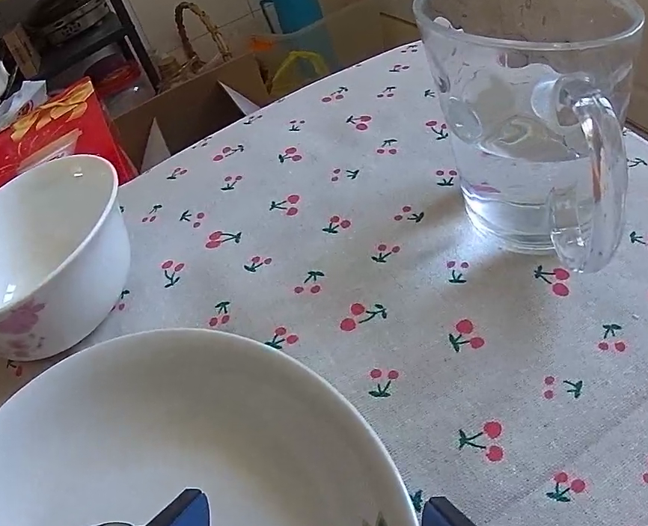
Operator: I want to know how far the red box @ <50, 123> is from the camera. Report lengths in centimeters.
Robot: The camera is 52.8 cm from the red box @ <50, 123>.
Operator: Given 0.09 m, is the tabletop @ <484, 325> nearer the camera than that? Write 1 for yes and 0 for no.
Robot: 0
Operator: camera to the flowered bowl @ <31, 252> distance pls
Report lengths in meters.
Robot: 0.277 m or so.
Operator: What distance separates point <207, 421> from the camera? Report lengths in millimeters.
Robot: 160 mm.
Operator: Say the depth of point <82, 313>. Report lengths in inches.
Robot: Depth: 8.9 in.
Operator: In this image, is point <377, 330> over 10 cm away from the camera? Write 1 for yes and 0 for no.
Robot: 1
